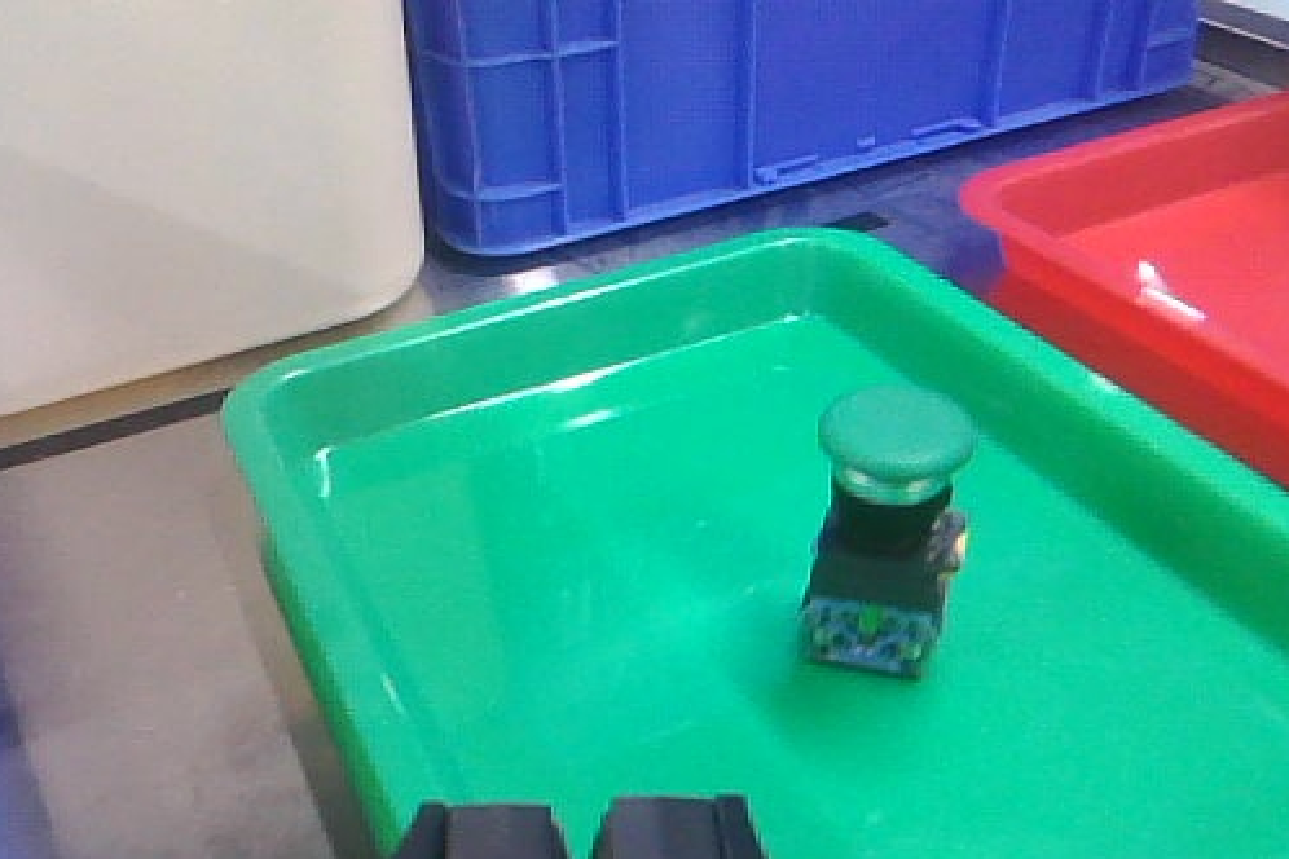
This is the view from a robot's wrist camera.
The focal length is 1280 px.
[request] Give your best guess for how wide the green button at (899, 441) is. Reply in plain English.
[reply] The green button at (899, 441): about 1.4 in.
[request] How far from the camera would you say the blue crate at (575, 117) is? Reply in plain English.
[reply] About 21.2 in.
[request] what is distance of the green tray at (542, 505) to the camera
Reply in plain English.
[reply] 16.6 in or so.
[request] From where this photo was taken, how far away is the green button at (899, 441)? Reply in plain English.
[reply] Roughly 12.1 in.
